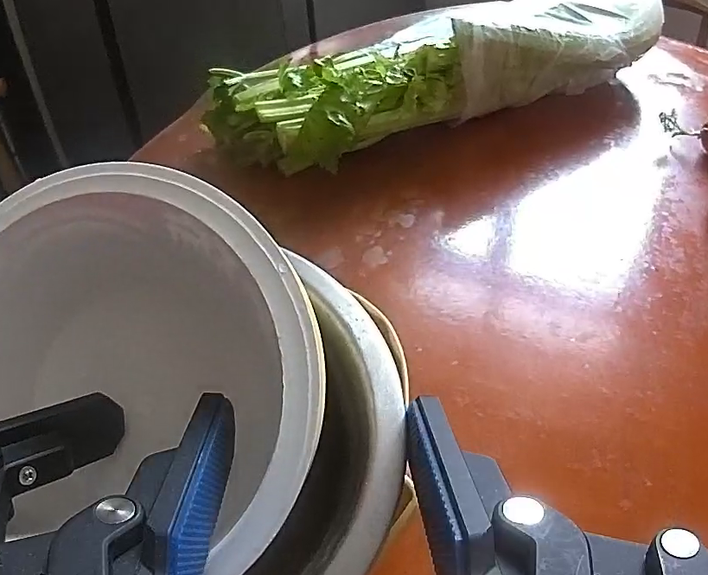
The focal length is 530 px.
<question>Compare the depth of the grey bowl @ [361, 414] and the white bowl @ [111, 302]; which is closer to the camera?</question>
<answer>The grey bowl, I think.</answer>
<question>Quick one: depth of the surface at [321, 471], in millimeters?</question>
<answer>The surface at [321, 471] sits about 107 millimeters away.</answer>
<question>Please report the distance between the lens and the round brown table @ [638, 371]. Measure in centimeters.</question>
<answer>About 21.2 centimeters.</answer>
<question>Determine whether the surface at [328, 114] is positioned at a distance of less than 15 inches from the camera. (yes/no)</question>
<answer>Yes</answer>
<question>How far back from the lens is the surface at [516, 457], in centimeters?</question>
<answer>Estimated at 18.9 centimeters.</answer>
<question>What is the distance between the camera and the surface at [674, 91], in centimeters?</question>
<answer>About 42.4 centimeters from the camera.</answer>
